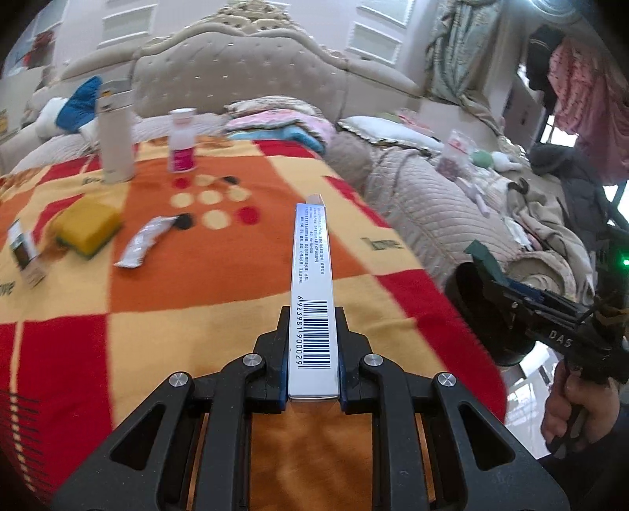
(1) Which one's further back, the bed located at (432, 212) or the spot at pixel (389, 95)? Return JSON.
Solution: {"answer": "spot at pixel (389, 95)"}
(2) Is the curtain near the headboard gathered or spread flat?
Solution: Gathered
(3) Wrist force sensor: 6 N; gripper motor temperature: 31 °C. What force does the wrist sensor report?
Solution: 6 N
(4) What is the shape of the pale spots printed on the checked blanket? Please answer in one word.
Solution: Round
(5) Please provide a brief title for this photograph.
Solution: Robotic gripper in a cluttered bedroom
